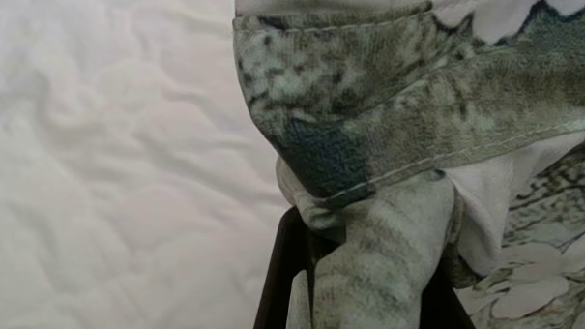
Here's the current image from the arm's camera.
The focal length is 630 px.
1. Would pixel (187, 3) be farther from the viewpoint than pixel (147, 124)? Yes or no?
yes
2. Can you estimate how far pixel (49, 31) is from pixel (35, 15)?
2.8 cm
3. i need the depth for pixel (10, 220)
49.9 cm
4. Using depth, how far is pixel (187, 3) from pixel (80, 57)?
12.5 cm
5. Tell me the distance from the viewpoint to pixel (35, 15).
64.3 cm
